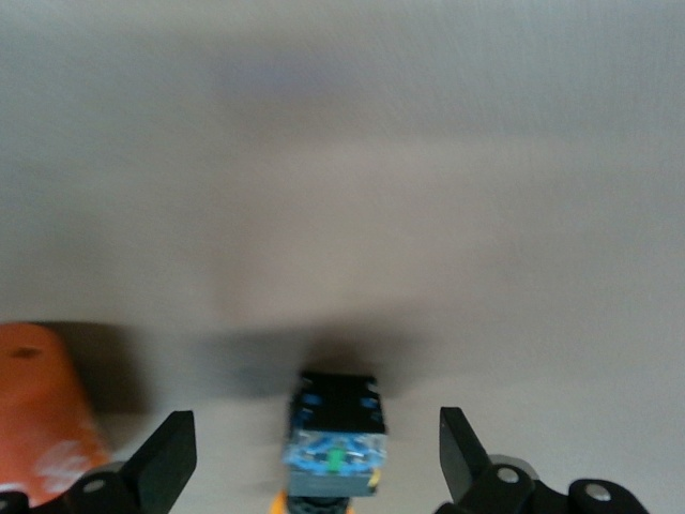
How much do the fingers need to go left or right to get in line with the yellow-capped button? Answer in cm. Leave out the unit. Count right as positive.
0.6

